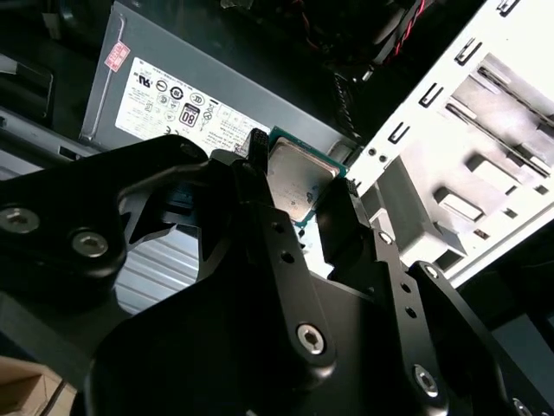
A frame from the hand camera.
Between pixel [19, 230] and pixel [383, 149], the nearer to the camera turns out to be pixel [19, 230].
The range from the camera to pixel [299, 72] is 24.4 centimeters.
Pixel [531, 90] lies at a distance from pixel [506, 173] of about 8.4 centimeters.
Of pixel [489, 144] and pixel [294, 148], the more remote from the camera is pixel [489, 144].
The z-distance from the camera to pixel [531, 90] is 31.4 centimeters.
